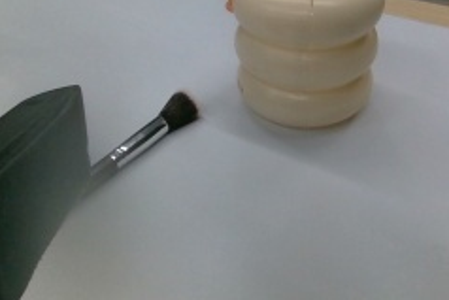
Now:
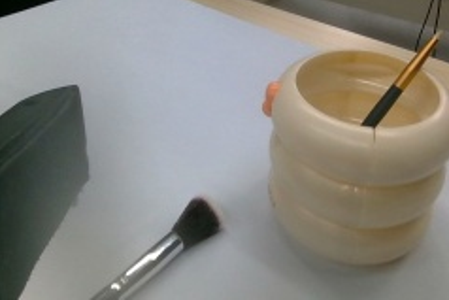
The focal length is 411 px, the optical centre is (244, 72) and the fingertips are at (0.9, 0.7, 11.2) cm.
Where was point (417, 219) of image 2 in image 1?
[359, 80]
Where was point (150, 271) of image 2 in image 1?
[142, 145]
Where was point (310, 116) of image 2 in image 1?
out of view
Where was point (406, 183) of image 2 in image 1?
[344, 44]
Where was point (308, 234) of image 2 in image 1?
[270, 107]
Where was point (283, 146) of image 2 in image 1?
[245, 31]
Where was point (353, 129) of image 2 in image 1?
[296, 1]
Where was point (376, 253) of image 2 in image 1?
[326, 114]
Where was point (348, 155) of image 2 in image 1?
[293, 22]
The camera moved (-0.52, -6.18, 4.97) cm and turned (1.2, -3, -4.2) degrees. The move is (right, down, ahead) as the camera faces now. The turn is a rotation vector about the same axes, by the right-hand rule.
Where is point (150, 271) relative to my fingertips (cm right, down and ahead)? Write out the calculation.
Same point in image 1: (142, 145)
Lens distortion: small
Corrected for the turn = (142, 145) rotated by (-1.2, 3, 4.2) degrees = (159, 146)
Disparity in y = 146 − 271 = -125 px
Pixels from centre = 146 − 72 = 74 px
Depth = (focal length × move down − pixels from centre × move ahead) ÷ disparity = (411 × (-6.18) − 74 × 4.97) ÷ (-125) = (-2539.98 − 367.78) ÷ (-125) = -2907.76 ÷ (-125) = 23.3 cm
Right of the camera = (x − centre x) × depth ÷ focal length = (150 − 244) × 23.3 ÷ 411 = -5.3 cm
Down from the camera = (y − centre y) × depth ÷ focal length = (271 − 72) × 23.3 ÷ 411 = 11.3 cm
From the fingertips = (right, down, depth) − fingertips = (-5.3, 11.3, 23.3) − (0.9, 0.7, 11.2) = (-6.2, 10.6, 12.1) cm
Would the fingertips close on that exact spot? no
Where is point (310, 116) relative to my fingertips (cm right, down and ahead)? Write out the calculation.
Same point in image 1: out of view, so can't triangulate
Depth ≈ 20.7 cm
Right of the camera = (x − centre x) × depth ÷ focal length = (310 − 244) × 20.7 ÷ 411 = 3.3 cm
Down from the camera = (y − centre y) × depth ÷ focal length = (116 − 72) × 20.7 ÷ 411 = 2.2 cm
From the fingertips = (right, down, depth) − fingertips = (3.3, 2.2, 20.7) − (0.9, 0.7, 11.2) = (2.4, 1.5, 9.5) cm
Would the fingertips close on that exact spot? no
